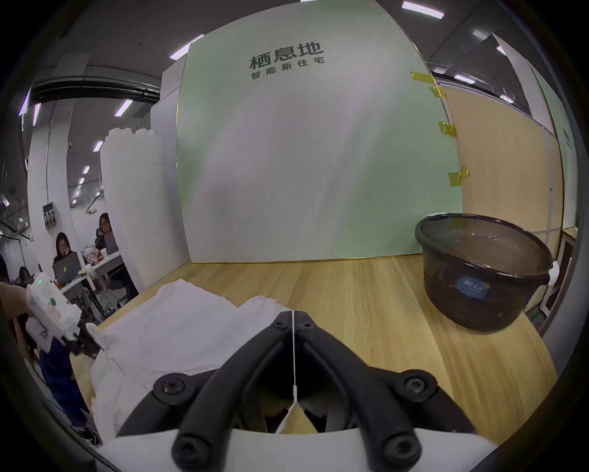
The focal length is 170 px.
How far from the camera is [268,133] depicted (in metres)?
0.535

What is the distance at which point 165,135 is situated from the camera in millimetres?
599

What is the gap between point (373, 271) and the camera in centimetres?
47.6

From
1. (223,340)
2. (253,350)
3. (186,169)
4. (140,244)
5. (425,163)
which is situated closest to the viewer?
(253,350)

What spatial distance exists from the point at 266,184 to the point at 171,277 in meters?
0.555

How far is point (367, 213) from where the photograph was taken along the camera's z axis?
0.519m

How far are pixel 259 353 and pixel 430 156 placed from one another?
26.27 inches

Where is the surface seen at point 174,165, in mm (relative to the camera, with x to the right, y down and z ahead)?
(-565, -331, 649)

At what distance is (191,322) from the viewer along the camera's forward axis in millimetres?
345

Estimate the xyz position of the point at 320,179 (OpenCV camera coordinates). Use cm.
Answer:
(8.3, -18.1, 53.0)

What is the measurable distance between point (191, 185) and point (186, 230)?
0.204m

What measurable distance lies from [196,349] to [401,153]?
754mm

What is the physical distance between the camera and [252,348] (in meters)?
0.066

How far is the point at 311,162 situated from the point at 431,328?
547 mm

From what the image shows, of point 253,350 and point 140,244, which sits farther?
point 140,244

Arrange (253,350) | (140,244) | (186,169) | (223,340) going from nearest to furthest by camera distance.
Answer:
(253,350) → (223,340) → (140,244) → (186,169)

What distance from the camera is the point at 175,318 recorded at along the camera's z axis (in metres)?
0.354

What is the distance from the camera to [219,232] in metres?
0.658

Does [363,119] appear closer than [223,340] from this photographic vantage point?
No

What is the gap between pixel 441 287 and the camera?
25.0cm

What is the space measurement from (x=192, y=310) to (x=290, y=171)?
510 millimetres

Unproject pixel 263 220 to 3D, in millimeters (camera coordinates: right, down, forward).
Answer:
(-109, -56, 604)

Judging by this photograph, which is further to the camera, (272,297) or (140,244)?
(140,244)
